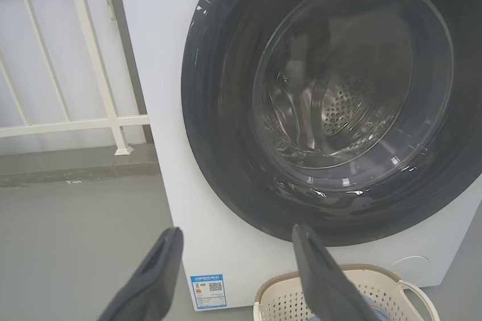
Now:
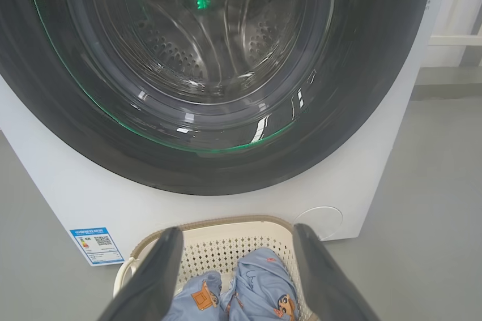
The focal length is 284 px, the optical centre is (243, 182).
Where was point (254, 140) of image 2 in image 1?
[371, 200]
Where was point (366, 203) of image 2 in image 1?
[452, 253]
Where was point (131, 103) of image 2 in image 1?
[280, 171]
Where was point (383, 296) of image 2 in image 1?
out of view
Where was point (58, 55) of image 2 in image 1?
[237, 135]
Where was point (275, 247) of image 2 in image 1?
[372, 294]
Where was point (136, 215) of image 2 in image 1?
[252, 264]
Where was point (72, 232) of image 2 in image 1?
[191, 278]
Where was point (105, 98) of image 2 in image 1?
[260, 166]
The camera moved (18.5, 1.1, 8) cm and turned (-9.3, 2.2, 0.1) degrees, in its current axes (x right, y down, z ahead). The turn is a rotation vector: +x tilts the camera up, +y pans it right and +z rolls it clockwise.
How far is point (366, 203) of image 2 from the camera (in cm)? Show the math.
Match in image 1: (452, 253)
Lens distortion: too large to triangulate
Depth by eye: about 54.7 cm
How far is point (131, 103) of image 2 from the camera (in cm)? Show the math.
Match in image 1: (280, 171)
Lens distortion: small
Without the rotation = (280, 171) rotated by (9.3, -2.2, -0.1) degrees = (269, 124)
Disparity in x = 269 - 131 = 138 px
Pixels from centre = 269 - 243 = 26 px
Depth = (focal length * move right - pixels from centre * move ahead) / disparity = (284 * 18.5 - 26 * 8) / 138 = (5254 - 208) / 138 = 5046 / 138 = 36.6 cm
